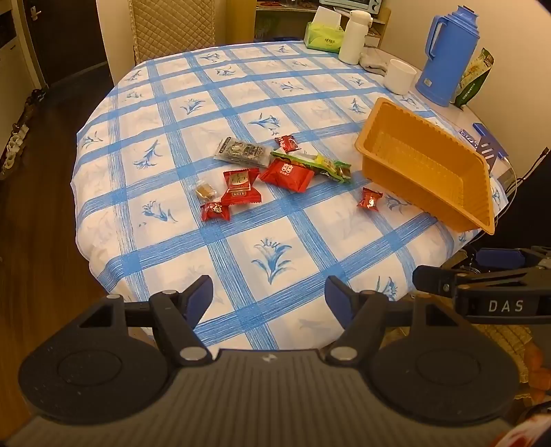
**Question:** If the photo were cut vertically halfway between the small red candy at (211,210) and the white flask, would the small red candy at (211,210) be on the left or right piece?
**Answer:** Left

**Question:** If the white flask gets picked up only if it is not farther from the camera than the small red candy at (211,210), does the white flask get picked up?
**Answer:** No

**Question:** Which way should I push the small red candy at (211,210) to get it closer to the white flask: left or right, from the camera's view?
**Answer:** Right

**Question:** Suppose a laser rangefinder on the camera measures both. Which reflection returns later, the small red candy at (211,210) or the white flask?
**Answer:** The white flask

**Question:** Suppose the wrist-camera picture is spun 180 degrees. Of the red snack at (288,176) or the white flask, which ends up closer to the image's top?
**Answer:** The red snack

